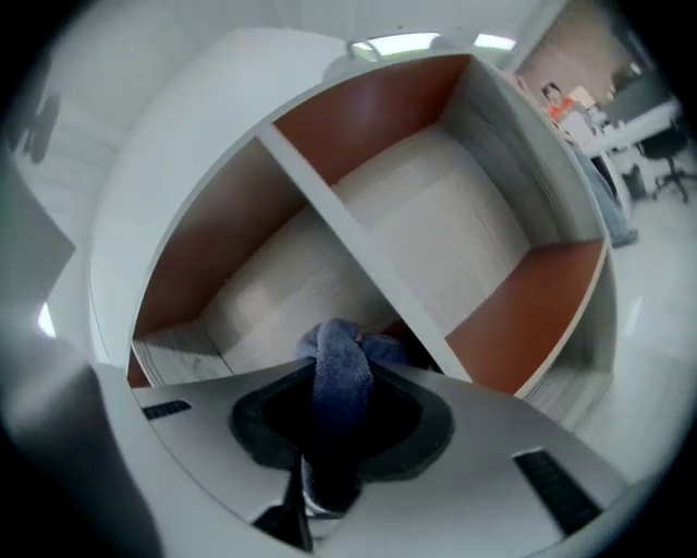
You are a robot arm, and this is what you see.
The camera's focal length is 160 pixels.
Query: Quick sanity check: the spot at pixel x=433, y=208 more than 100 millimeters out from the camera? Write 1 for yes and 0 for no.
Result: 1
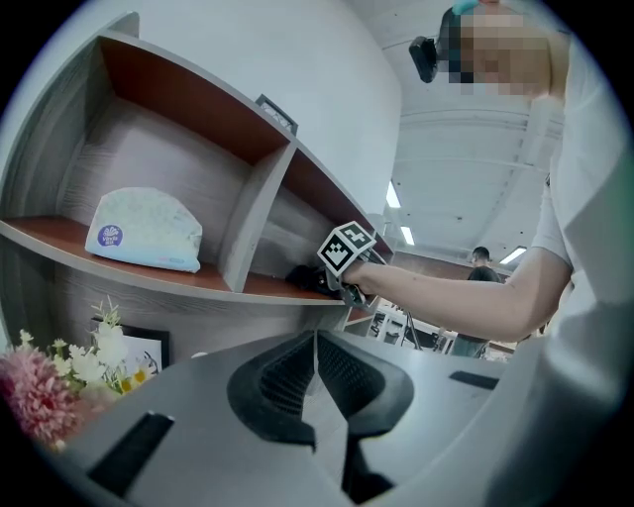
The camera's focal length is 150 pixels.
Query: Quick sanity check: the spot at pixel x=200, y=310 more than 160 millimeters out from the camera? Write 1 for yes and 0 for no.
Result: 1
